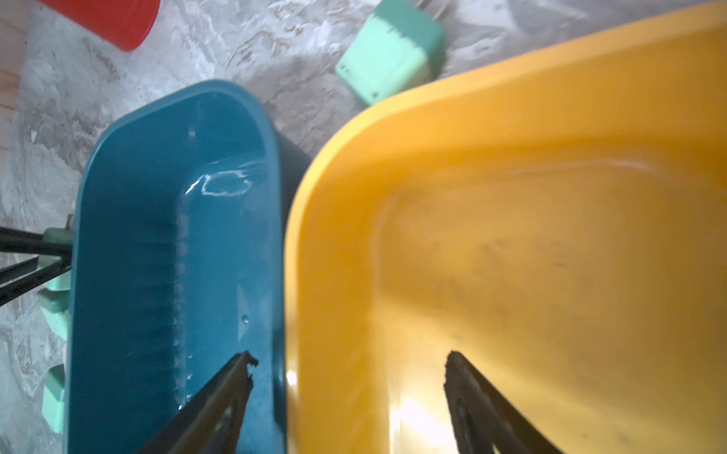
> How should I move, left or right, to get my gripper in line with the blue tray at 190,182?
Left.
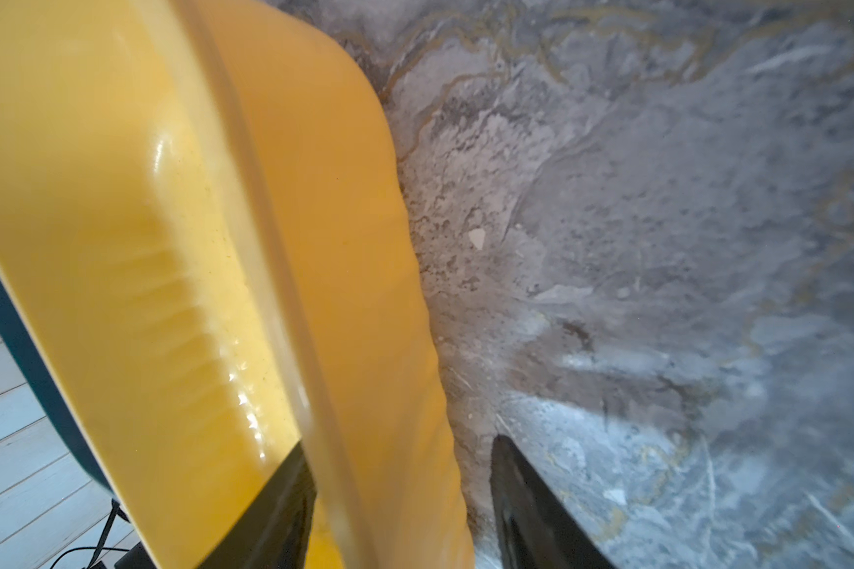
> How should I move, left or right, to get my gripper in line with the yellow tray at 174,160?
Left.
